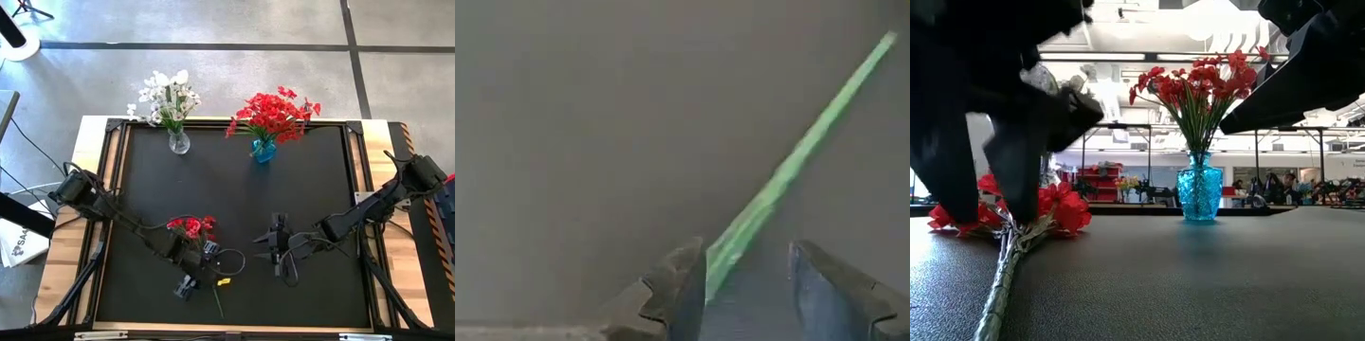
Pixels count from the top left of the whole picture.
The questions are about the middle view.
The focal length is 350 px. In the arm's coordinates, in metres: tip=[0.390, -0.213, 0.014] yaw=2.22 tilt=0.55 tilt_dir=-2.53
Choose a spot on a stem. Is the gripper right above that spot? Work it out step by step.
Stem: pixel (728, 240)
Going straight down, the gripper lands at: (746, 256)
Gap right in the picture: about -0.007 m
Gap up in the picture: about 0.005 m
Picture right, in the arm's axes = (cos(yaw), sin(yaw)) = (cos(2.22), sin(2.22)) = (-0.605, 0.797)
Picture up, in the arm's axes = (-sin(yaw), cos(yaw)) = (-0.797, -0.605)
Move = gap right * picture right + gap up * picture up = -0.007 * (-0.605, 0.797) + 0.005 * (-0.797, -0.605) = (0.000, -0.009) m
Target = tip + move = (0.390, -0.213) + (0.000, -0.009) = (0.390, -0.222) m
Length of the move = sqrt(0.000^2 + (-0.009)^2) = 0.009 m
Lined up (within 0.02 m)? 0.009 < 0.02, so yes
